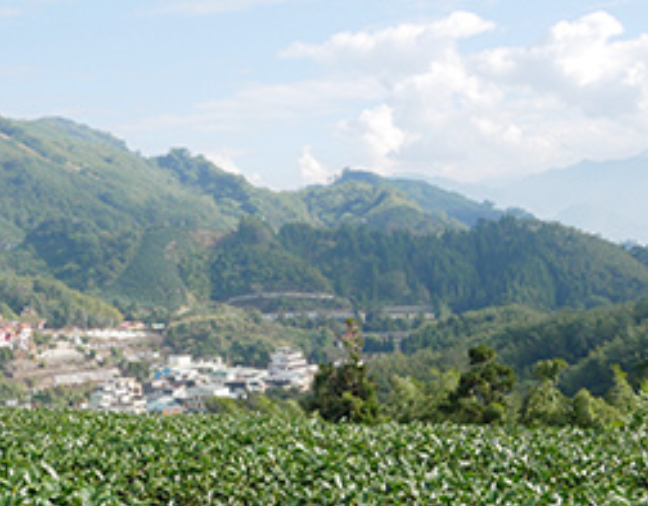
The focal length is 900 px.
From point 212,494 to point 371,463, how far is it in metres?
1.11

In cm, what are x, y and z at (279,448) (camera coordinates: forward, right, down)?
(599, -31, 132)

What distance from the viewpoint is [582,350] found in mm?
71817

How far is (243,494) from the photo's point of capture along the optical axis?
4936mm

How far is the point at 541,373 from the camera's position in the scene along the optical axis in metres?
27.2

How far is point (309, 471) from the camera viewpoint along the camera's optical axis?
5.20m

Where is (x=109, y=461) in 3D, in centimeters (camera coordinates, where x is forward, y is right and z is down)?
(538, -133, 129)

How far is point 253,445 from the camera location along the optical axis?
20.1 feet

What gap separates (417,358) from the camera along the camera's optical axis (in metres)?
79.5

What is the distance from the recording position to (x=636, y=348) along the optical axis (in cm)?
5842

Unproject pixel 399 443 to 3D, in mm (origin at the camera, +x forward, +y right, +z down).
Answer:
(6825, 547, 1437)

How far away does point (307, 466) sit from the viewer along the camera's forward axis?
532 cm

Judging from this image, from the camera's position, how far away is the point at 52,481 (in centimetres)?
348
